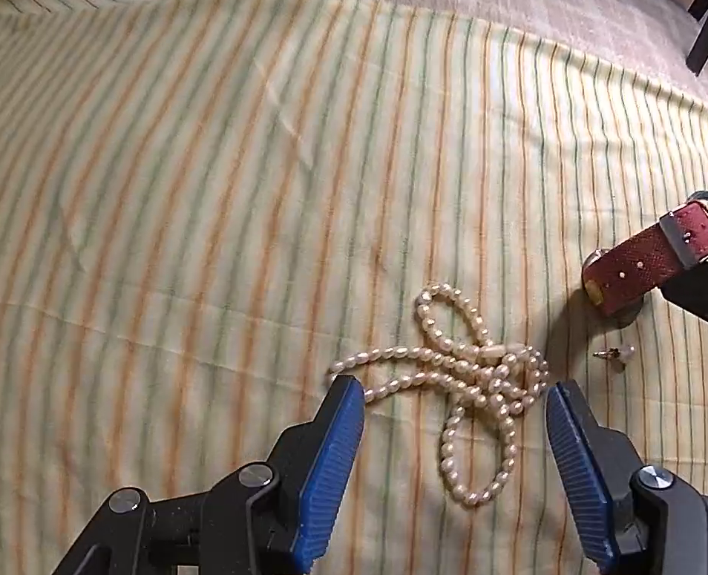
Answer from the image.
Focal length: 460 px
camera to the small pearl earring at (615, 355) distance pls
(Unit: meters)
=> 0.154
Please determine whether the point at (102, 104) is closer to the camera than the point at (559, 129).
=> yes
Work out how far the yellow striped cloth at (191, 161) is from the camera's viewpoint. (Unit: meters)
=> 0.151
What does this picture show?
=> A gripper with two fingers is over a striped cloth on which lie a beaded strand, a small stud-like item and a red strap with a buckle end.
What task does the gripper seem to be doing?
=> It seems to be reaching down to pick up the pearl necklace.
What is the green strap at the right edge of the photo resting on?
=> The strap is red, not green; it's over a striped cloth.
